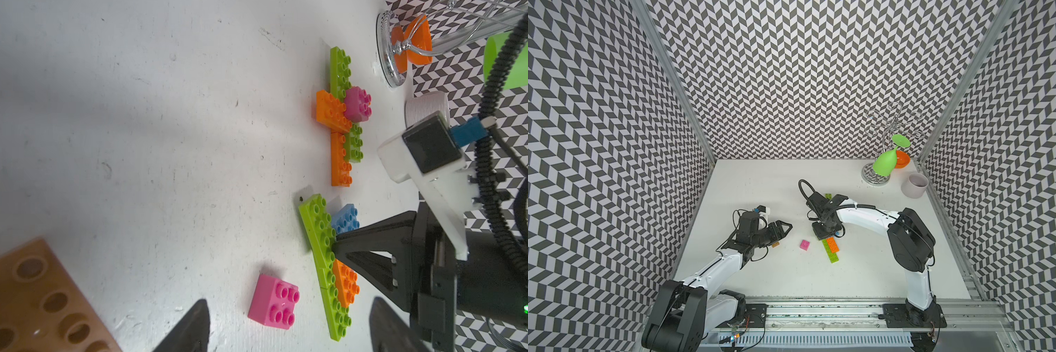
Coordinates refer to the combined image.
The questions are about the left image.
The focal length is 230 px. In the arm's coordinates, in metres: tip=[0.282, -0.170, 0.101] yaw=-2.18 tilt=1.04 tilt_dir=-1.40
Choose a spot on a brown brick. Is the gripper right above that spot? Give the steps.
Brown brick: pixel (18, 307)
Where the gripper would land: (178, 271)
Offset right in the picture ≈ -0.068 m
Offset up in the picture ≈ 0.000 m
Picture right, in the arm's axes = (cos(yaw), sin(yaw)) = (cos(-2.18), sin(-2.18)) = (-0.572, -0.820)
Picture up, in the arm's axes = (-sin(yaw), cos(yaw)) = (0.820, -0.572)
Move = offset right × picture right + offset up × picture up = -0.068 × (-0.572, -0.820) + 0.000 × (0.820, -0.572) = (0.039, 0.056) m
Goal = tip + move = (0.282, -0.170) + (0.039, 0.056) = (0.321, -0.114) m
Length of the move = √(0.039² + 0.056²) = 0.068 m
Lined up (within 0.02 m)? 0.068 ≥ 0.02, so no
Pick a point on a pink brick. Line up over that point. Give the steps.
Pink brick: pixel (273, 302)
Where the gripper would land: (178, 271)
Offset right in the picture ≈ 0.071 m
Offset up in the picture ≈ -0.031 m
Picture right, in the arm's axes = (cos(yaw), sin(yaw)) = (cos(-2.18), sin(-2.18)) = (-0.572, -0.820)
Picture up, in the arm's axes = (-sin(yaw), cos(yaw)) = (0.820, -0.572)
Move = offset right × picture right + offset up × picture up = 0.071 × (-0.572, -0.820) + (-0.031) × (0.820, -0.572) = (-0.066, -0.040) m
Goal = tip + move = (0.282, -0.170) + (-0.066, -0.040) = (0.216, -0.210) m
Length of the move = √((-0.066)² + (-0.040)²) = 0.077 m
Lined up already (within 0.02 m)? 0.077 ≥ 0.02, so no
